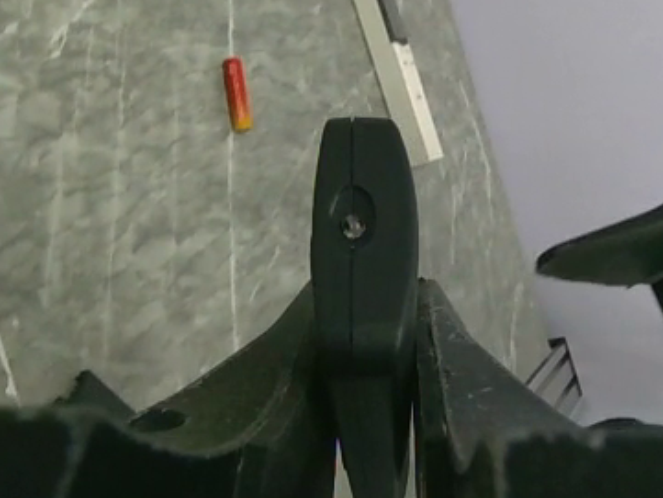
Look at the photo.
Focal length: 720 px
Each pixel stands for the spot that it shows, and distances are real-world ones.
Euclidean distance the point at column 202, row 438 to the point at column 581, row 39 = 768mm
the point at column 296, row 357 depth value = 101mm
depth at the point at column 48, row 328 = 296mm
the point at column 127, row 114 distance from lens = 352mm
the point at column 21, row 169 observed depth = 300mm
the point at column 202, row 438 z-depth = 73mm
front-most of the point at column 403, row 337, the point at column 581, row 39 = the point at column 403, row 337
